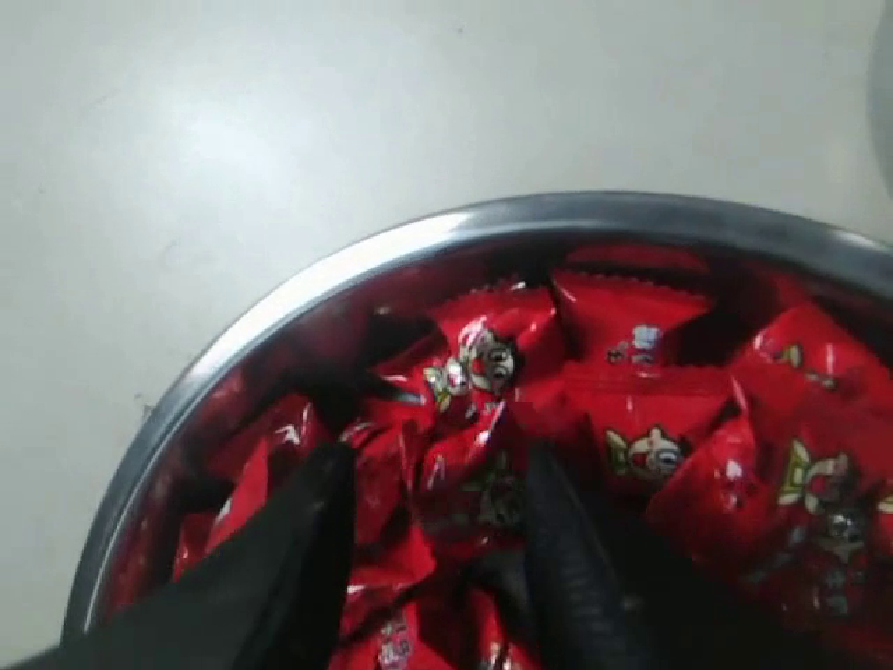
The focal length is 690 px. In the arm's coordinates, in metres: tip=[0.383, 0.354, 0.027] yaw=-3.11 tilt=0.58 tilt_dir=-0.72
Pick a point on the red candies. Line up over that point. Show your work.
Red candies: at (613, 419)
Spot straight below the gripper: (483, 467)
Error right in the image: about 0.025 m
Error up in the image: about 0.011 m
Image right, in the arm's axes = (cos(yaw), sin(yaw)) = (cos(-3.11), sin(-3.11)) = (-1.000, -0.032)
Image up, in the arm's axes = (-sin(yaw), cos(yaw)) = (0.032, -1.000)
Move = error right * image right + error up * image up = 0.025 * (-1.000, -0.032) + 0.011 * (0.032, -1.000) = (-0.025, -0.012) m
New position = tip + move = (0.383, 0.354) + (-0.025, -0.012) = (0.358, 0.342) m
Length of the move = sqrt((-0.025)^2 + (-0.012)^2) = 0.028 m
Lined up already (within 0.02 m)? 0.028 >= 0.02, so no
